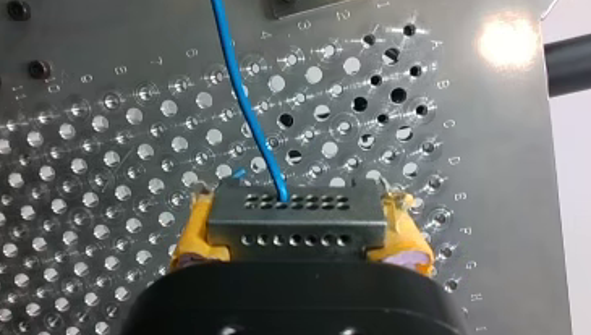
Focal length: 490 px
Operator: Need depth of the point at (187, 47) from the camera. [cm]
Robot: 26.3 cm
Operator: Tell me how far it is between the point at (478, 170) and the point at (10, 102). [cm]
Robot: 26.6 cm
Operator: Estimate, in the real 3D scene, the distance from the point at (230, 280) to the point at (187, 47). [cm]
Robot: 20.2 cm
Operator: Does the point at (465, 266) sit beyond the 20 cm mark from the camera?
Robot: yes
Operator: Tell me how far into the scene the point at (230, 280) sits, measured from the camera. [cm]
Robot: 8.5 cm
